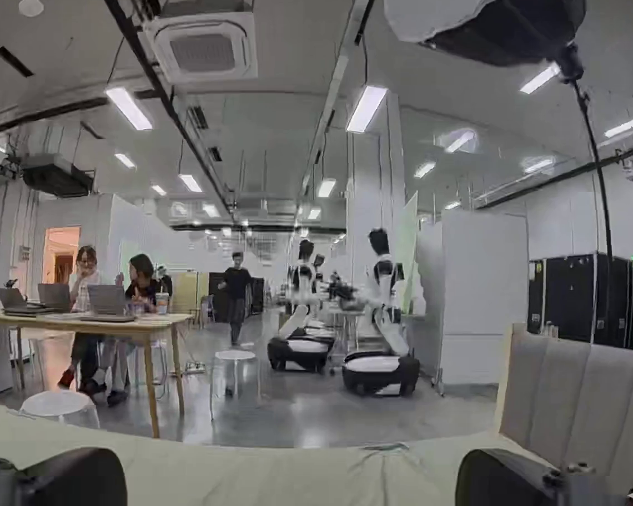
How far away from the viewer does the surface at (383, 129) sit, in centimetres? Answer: 614 cm.
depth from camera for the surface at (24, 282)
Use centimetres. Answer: 513 cm.
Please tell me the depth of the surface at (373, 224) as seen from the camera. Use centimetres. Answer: 595 cm.
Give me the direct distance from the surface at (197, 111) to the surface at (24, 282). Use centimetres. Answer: 566 cm.
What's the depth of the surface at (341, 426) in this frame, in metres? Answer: 1.99 m.
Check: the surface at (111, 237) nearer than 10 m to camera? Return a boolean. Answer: True
